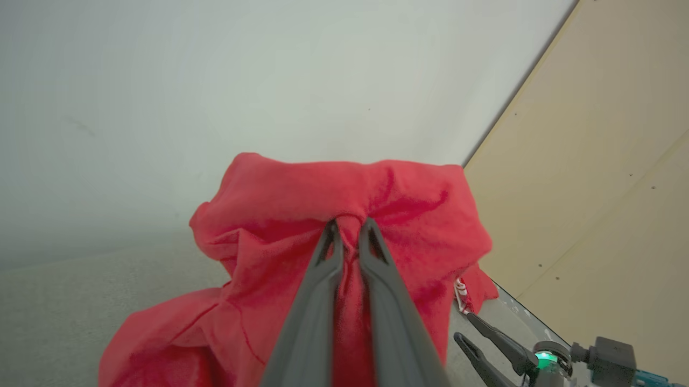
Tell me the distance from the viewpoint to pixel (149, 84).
35.6 cm

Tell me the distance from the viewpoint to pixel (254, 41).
40.2 cm

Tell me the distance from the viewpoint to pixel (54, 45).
27.8 cm

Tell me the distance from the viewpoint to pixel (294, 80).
47.9 cm

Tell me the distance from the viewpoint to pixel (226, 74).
40.8 cm

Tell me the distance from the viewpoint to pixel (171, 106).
38.9 cm

